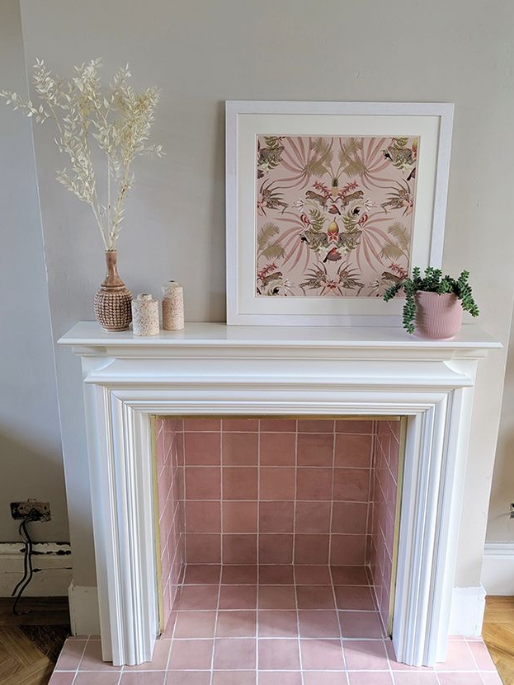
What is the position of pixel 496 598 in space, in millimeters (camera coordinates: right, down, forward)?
(940, 1008, 2323)

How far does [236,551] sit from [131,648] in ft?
1.90

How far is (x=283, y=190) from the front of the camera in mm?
1790

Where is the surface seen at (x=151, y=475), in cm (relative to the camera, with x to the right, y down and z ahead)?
(-34, 42, 188)

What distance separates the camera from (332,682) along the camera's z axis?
1907mm

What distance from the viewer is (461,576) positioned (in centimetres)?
212

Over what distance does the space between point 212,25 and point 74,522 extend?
1.66m

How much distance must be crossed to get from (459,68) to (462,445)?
113cm

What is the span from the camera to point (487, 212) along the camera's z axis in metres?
1.81

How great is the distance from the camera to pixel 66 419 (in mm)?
1972

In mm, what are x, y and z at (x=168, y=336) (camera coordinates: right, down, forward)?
(-261, -17, 1747)

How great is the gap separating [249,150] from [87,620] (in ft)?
5.61

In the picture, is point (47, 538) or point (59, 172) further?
point (47, 538)

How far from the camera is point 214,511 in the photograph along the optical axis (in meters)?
2.34

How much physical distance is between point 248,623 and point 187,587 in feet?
1.01

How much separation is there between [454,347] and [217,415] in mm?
734

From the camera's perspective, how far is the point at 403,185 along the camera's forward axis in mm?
1784

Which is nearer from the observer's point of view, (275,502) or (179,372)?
(179,372)

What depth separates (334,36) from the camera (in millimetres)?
1680

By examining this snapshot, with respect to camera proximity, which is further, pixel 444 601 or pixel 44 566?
pixel 44 566

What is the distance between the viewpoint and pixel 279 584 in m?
2.35
